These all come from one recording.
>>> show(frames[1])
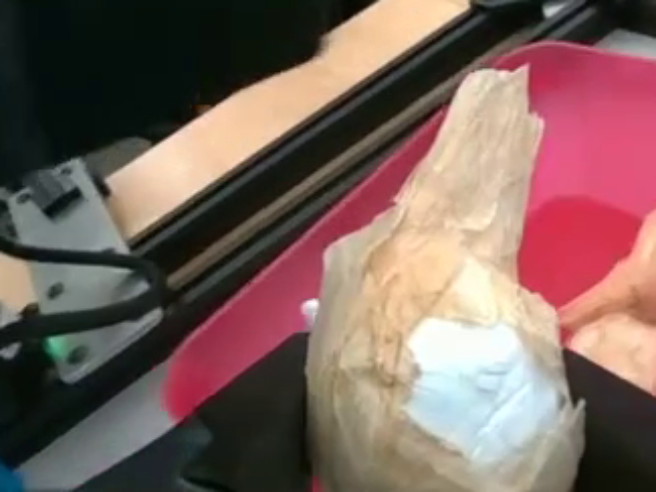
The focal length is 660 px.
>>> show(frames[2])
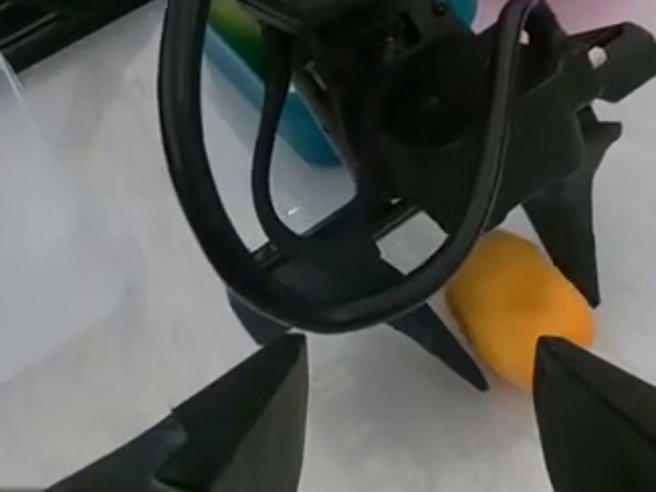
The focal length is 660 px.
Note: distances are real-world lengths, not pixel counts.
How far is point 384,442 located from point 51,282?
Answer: 0.206 m.
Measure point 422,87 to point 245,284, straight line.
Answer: 0.082 m.
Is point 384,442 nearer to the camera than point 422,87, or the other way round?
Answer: Point 422,87.
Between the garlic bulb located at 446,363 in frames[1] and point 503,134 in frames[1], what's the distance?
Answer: 0.040 m.
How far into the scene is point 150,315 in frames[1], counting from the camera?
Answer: 0.292 m.
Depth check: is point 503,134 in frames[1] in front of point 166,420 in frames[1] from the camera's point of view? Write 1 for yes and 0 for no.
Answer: 1
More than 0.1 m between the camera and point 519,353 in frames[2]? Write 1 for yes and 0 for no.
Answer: 1
